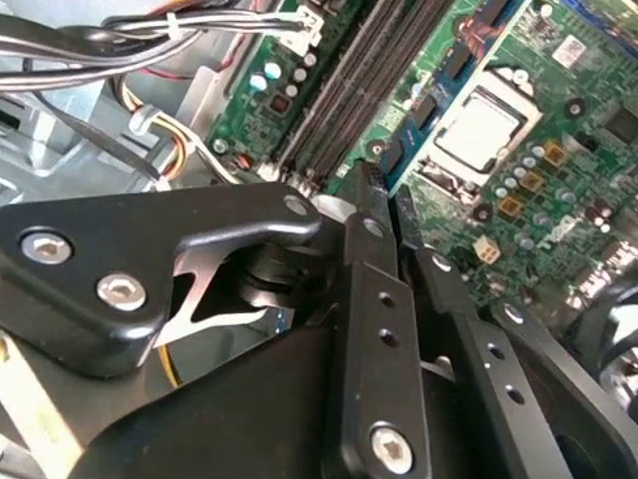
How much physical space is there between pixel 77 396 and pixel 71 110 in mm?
174

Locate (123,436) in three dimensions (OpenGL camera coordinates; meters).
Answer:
(-0.023, -0.023, -0.061)

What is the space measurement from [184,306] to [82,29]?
0.142m

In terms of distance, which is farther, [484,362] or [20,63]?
[20,63]

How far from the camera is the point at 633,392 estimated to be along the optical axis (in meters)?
0.233

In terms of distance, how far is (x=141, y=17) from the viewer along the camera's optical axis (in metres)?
0.195

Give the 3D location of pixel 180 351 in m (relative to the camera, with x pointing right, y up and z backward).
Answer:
(-0.082, -0.067, -0.312)

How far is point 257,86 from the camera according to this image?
25.6 centimetres

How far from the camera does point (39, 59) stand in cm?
17.7

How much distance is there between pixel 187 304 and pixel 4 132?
240 mm

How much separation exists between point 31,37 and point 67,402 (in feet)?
0.476

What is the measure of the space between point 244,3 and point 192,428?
188 millimetres

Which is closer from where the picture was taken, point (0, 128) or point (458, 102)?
point (458, 102)

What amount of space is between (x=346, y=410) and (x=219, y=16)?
0.173 meters

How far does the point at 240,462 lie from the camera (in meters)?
0.064

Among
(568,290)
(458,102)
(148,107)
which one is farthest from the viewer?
(568,290)

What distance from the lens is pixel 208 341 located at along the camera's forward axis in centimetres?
33.3

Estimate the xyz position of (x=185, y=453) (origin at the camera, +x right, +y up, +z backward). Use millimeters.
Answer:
(-16, -25, -62)

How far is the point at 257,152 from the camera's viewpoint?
28.3cm

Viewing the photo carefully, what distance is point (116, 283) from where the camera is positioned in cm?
7.6

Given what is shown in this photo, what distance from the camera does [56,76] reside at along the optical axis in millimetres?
190

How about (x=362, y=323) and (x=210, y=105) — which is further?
(x=210, y=105)

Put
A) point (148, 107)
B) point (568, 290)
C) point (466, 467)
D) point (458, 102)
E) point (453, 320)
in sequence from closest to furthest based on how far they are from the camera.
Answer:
point (466, 467), point (453, 320), point (458, 102), point (148, 107), point (568, 290)
